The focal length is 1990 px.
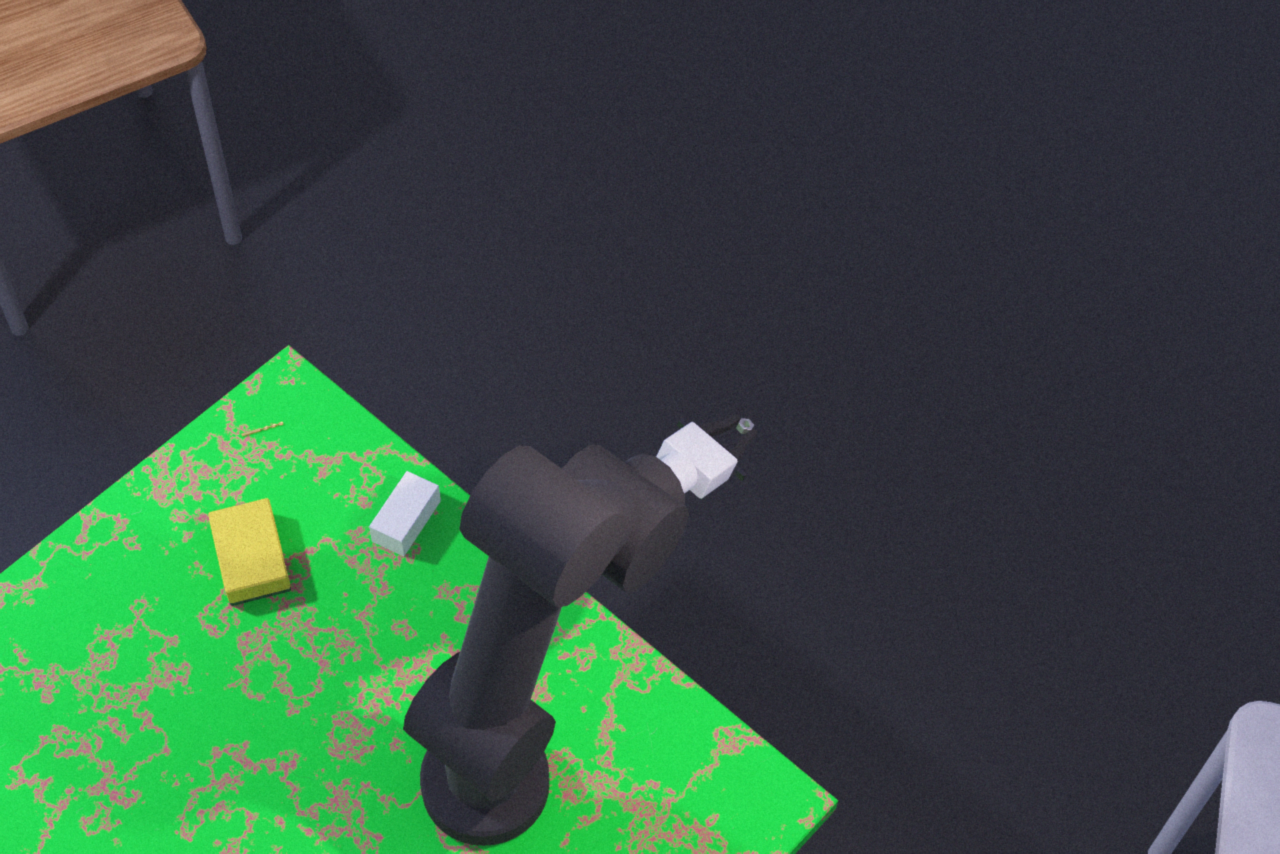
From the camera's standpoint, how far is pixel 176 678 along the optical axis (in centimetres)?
223.8

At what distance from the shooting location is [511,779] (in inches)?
80.14

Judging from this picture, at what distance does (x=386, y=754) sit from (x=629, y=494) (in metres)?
0.45

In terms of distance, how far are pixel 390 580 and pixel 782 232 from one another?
1313 mm

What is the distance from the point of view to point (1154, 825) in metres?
2.83

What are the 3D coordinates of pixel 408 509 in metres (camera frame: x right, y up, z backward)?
(-0.271, -0.096, -2.323)

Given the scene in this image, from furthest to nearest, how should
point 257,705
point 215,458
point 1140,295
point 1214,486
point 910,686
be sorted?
point 1140,295 > point 1214,486 > point 910,686 > point 215,458 > point 257,705

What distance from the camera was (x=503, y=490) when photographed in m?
1.83

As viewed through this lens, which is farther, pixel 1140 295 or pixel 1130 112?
pixel 1130 112

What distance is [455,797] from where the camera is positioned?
2132 mm

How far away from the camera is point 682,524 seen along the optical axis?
80.53 inches

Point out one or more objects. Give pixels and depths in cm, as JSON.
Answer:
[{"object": "sponge", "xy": [249, 552], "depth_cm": 228.8}]

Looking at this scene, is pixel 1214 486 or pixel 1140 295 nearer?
pixel 1214 486

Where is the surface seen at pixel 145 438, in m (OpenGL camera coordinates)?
(-0.781, -0.018, -3.139)

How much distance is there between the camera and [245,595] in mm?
2277

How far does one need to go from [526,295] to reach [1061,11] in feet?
3.89

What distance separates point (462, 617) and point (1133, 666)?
116.7 centimetres

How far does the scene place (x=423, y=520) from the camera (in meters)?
2.34
